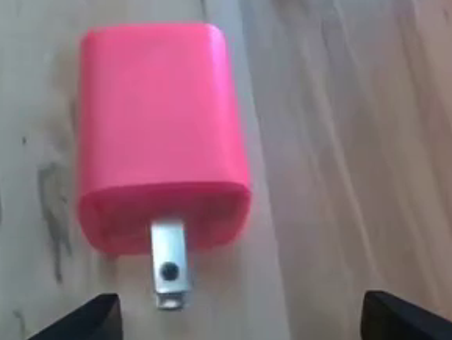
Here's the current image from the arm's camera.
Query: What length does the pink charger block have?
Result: 5.9 centimetres
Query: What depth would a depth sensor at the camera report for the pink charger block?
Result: 9.2 centimetres
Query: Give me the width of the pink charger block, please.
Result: 3.1 centimetres
